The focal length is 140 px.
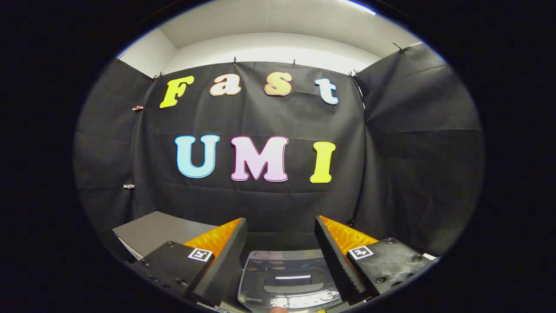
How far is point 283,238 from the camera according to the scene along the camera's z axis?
885 millimetres

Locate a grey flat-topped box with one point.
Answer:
[152, 232]

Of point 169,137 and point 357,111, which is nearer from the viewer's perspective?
point 169,137

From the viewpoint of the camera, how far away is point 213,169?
834 mm

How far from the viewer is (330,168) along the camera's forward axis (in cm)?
93.2

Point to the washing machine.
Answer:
[286, 282]

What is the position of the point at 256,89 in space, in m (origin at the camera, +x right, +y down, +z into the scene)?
(-0.172, -0.587, 0.868)

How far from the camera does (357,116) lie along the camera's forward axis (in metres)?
0.96

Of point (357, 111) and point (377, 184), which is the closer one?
point (377, 184)

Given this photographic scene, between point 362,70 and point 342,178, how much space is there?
1120 mm

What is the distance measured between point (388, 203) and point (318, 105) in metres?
0.92

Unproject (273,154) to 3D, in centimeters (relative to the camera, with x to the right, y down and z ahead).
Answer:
(-5.0, -5.9, 88.7)

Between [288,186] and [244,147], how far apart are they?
39.4 centimetres

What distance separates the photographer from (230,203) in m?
0.85

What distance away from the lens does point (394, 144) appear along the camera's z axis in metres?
0.69

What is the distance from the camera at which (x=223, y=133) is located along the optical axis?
840 mm

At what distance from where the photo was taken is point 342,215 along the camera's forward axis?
3.050 feet

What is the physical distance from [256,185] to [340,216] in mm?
674
